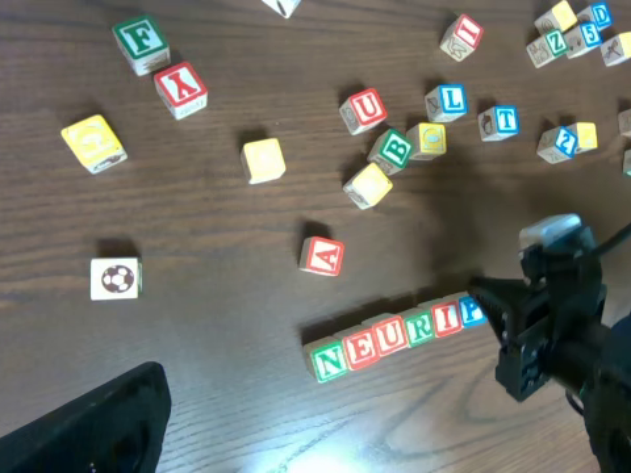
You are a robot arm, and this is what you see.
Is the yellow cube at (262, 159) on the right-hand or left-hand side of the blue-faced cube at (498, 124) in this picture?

left

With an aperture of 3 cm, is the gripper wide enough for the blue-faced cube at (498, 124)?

no

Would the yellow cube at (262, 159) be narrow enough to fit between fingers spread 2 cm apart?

no

